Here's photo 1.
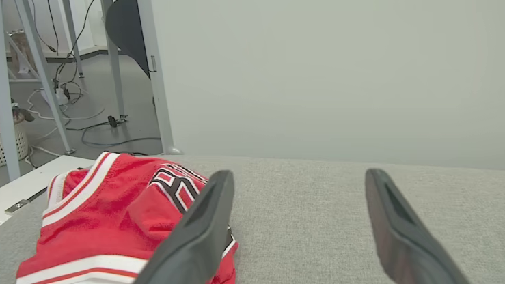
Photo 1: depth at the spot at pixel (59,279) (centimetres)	27.2
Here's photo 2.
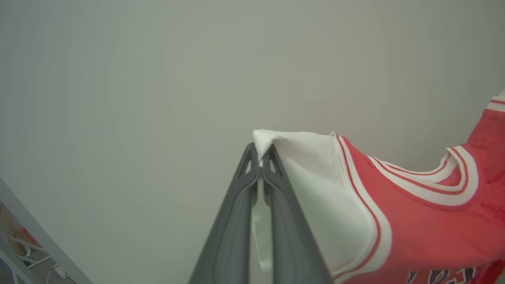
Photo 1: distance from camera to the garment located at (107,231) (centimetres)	29.9
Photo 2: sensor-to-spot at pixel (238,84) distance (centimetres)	31.8
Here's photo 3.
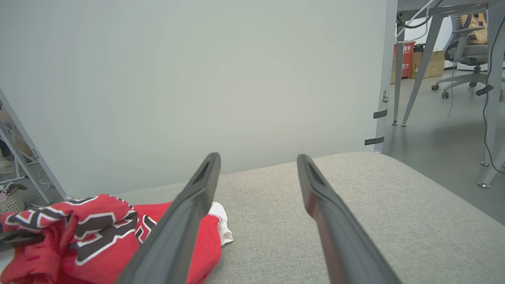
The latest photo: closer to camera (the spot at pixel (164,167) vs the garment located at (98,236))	garment located at (98,236)
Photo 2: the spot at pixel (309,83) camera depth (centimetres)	34.0
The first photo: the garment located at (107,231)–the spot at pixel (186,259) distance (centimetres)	25.7
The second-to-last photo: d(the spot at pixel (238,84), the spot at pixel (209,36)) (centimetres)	8.5
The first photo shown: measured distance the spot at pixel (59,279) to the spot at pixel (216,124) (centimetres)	51.5
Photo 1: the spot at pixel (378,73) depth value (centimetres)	62.4
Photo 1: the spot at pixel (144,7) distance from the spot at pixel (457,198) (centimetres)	63.8
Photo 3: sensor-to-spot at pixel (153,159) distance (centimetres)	67.1
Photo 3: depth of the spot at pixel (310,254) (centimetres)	23.9
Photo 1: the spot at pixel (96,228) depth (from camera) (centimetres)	30.6
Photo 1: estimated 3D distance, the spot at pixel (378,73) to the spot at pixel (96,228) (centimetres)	54.0
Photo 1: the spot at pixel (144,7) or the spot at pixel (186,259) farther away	spot at pixel (144,7)
